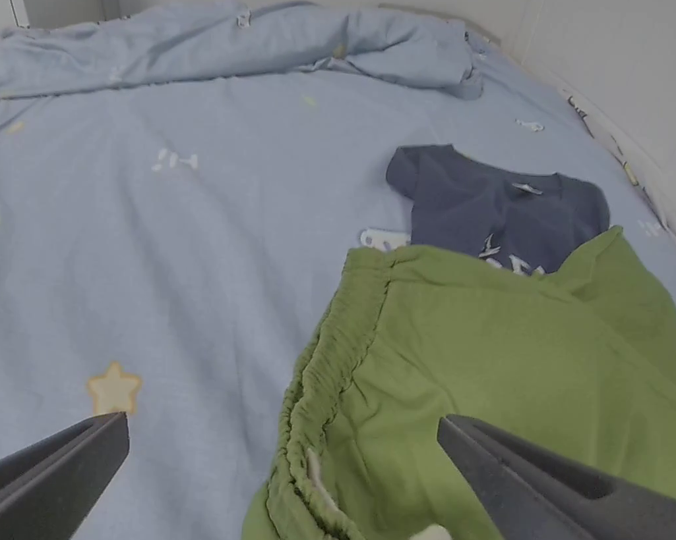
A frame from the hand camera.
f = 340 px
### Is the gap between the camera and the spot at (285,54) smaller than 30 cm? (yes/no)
No

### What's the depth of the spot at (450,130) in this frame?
Its depth is about 43.8 cm.

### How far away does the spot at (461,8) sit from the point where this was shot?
Roughly 118.7 cm.

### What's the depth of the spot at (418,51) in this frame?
The depth is 52.5 cm.

